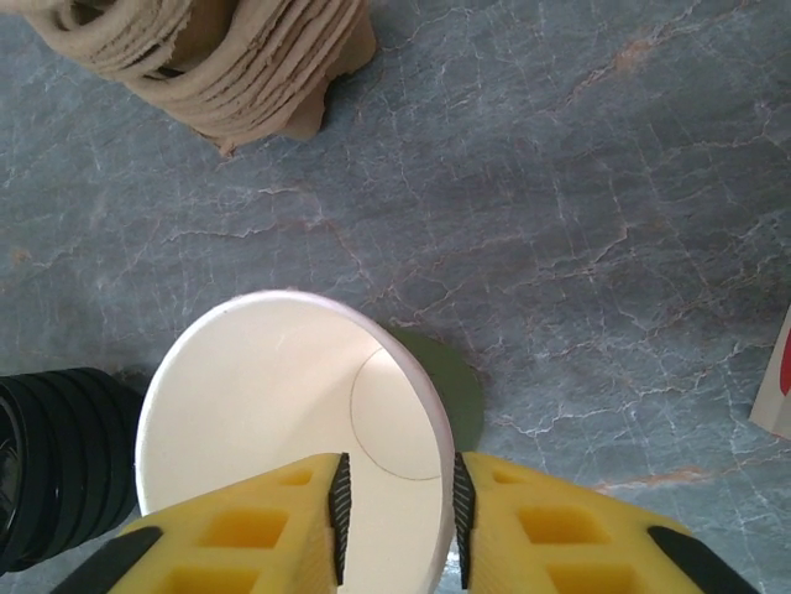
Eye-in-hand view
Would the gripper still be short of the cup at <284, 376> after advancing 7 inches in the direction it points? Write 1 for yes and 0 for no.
0
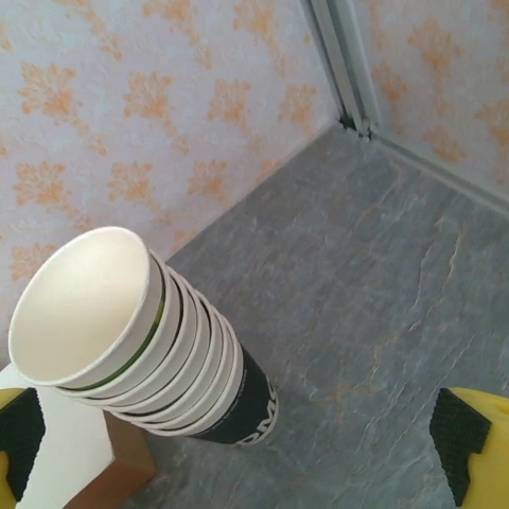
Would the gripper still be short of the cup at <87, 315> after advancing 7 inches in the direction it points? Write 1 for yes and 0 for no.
0
